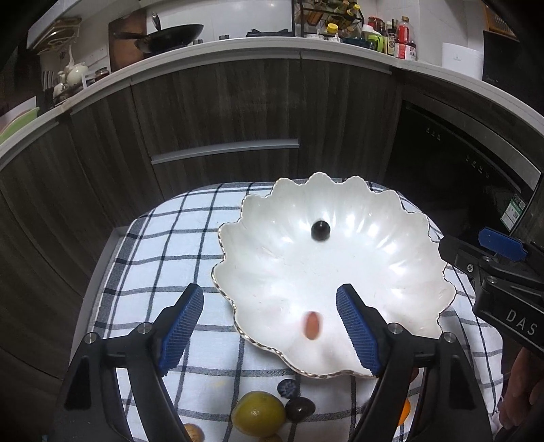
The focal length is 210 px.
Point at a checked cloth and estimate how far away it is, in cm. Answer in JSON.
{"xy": [163, 258], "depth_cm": 28.2}
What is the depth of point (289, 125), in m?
0.678
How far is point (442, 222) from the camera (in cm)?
50.3
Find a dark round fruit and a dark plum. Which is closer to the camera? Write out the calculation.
Dark round fruit: at (320, 231), depth ≈ 28.5 cm
Dark plum: at (299, 410), depth ≈ 13.5 cm
Depths: 13.5 < 28.5
Closer to the camera: dark plum
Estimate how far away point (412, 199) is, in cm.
65.2
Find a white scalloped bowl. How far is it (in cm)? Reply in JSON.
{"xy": [391, 245], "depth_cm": 26.6}
